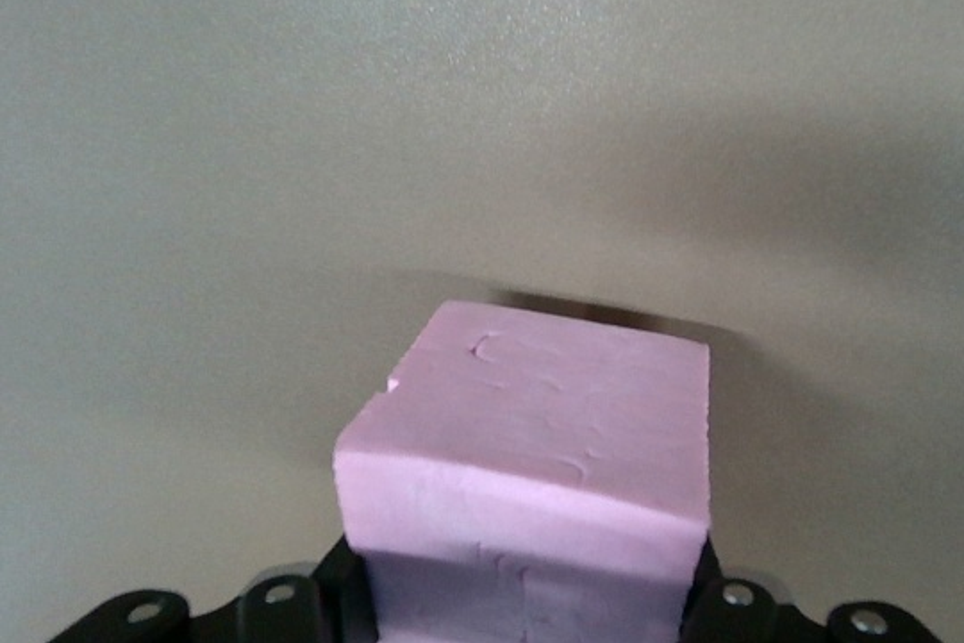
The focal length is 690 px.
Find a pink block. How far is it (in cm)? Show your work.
Location: (525, 483)
Edge pixels: (341, 504), (707, 504)
Apparent size = 707 - 341 = 366 px
Real size ~ 6.1 cm
Depth = focal length * real size / apparent size = 690 * 6.1 / 366 = 11.5 cm
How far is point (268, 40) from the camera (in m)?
0.18
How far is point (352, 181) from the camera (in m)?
0.19
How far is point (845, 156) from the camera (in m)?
0.16
